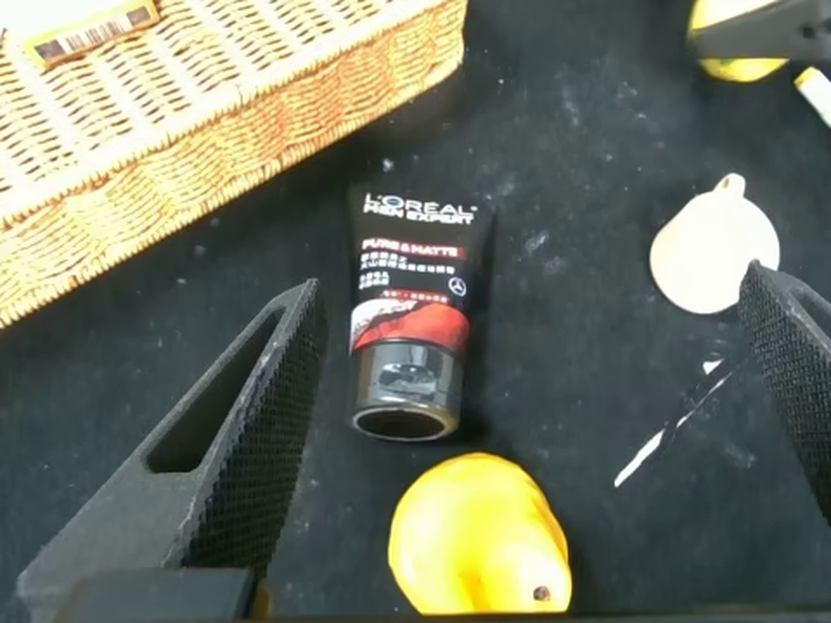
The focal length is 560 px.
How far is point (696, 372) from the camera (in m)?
0.295
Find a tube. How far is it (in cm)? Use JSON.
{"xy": [419, 236], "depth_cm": 27.1}
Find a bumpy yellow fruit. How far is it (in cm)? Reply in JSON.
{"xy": [476, 552], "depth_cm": 18.8}
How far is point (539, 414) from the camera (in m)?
0.274
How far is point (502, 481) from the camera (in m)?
0.215
